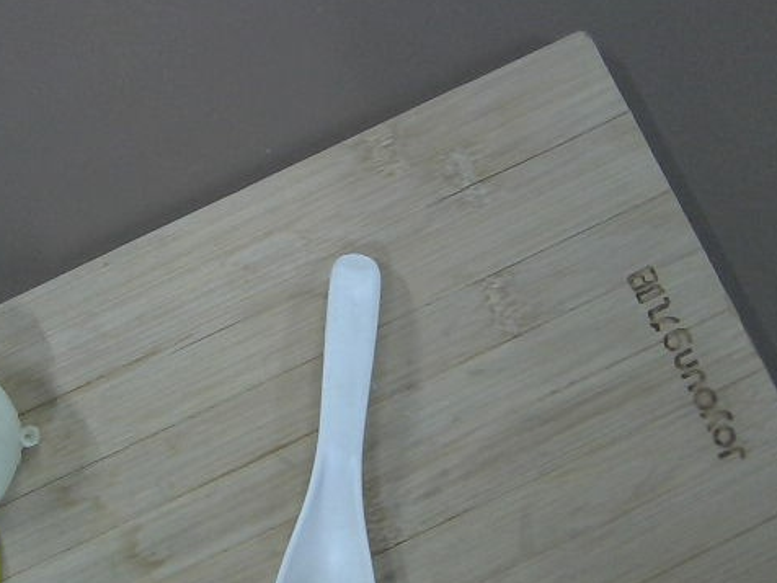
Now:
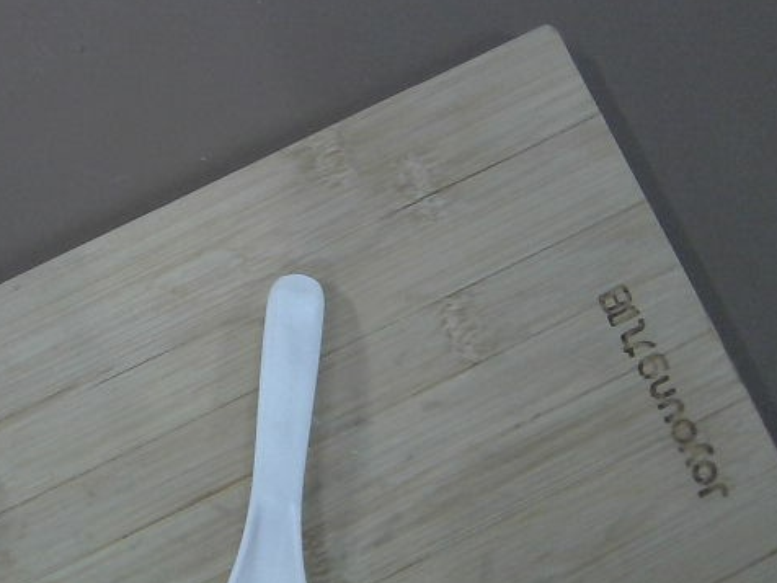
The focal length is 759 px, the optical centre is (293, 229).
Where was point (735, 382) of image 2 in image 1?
[752, 355]
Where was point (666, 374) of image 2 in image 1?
[689, 347]
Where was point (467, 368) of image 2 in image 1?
[508, 339]
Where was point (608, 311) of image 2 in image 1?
[636, 289]
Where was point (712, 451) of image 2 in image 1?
[731, 417]
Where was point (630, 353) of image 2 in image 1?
[657, 328]
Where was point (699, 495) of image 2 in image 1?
[719, 457]
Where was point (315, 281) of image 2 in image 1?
[372, 260]
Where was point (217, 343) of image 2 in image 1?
[284, 315]
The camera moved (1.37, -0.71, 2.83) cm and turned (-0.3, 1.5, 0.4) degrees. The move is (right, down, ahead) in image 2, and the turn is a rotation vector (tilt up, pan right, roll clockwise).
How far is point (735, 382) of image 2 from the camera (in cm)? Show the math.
Match in image 1: (752, 355)
Lens distortion: small
Without the rotation = (752, 355) rotated by (0.3, -1.5, -0.4) degrees = (726, 346)
Parallax in y = 346 - 382 = -36 px
Pixels from centre = 346 - 229 = 117 px
Depth = (focal length · move down - pixels from centre · move ahead) / parallax = (759 · (-0.71) - 117 · 2.83) / (-36) = (-538.89 - 331.11) / (-36) = -870 / (-36) = 24.2 cm
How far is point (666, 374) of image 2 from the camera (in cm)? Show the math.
Match in image 1: (689, 347)
Lens distortion: small
Without the rotation = (689, 347) rotated by (0.3, -1.5, -0.4) degrees = (665, 339)
Parallax in y = 339 - 374 = -35 px
Pixels from centre = 339 - 229 = 110 px
Depth = (focal length · move down - pixels from centre · move ahead) / parallax = (759 · (-0.71) - 110 · 2.83) / (-35) = (-538.89 - 311.3) / (-35) = -850.19 / (-35) = 24.3 cm
